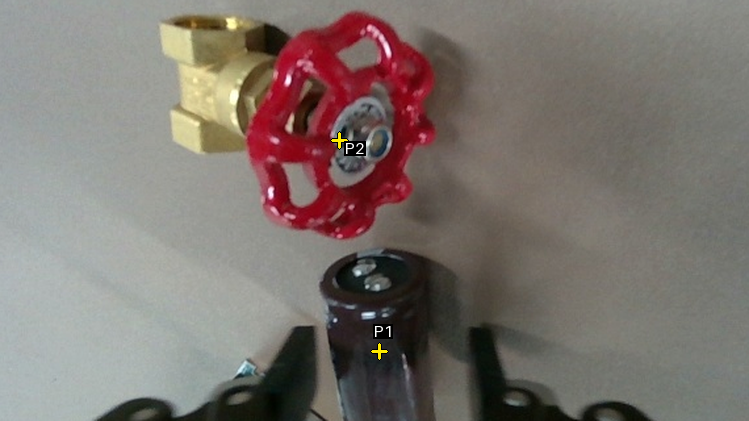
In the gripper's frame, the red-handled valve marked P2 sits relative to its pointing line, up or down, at 75 millimetres up.
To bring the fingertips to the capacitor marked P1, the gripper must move 1 millimetre left, 18 millimetres up and 25 millimetres back.
